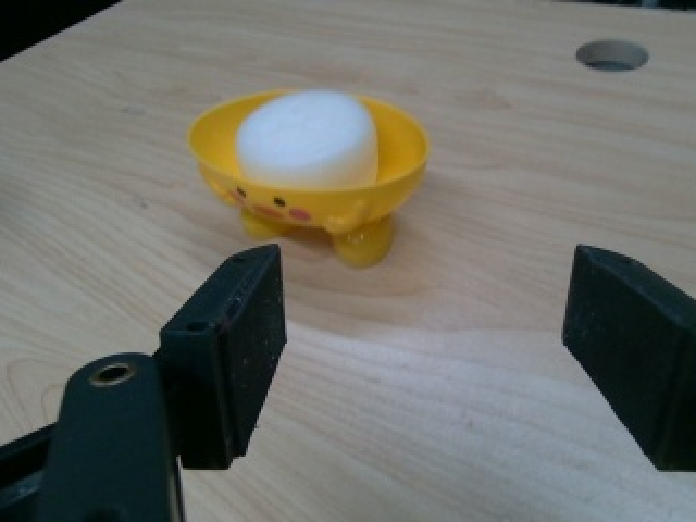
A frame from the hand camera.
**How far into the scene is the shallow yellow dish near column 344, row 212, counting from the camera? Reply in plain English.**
In this image, the depth of the shallow yellow dish near column 344, row 212 is roughly 20.2 cm.

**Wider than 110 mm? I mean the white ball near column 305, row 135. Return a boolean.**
False

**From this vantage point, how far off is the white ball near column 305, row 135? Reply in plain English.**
The distance from the camera to the white ball near column 305, row 135 is 20.6 cm.

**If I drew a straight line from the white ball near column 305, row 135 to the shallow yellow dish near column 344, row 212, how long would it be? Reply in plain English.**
Straight-line distance, the white ball near column 305, row 135 to the shallow yellow dish near column 344, row 212: 3.8 cm.

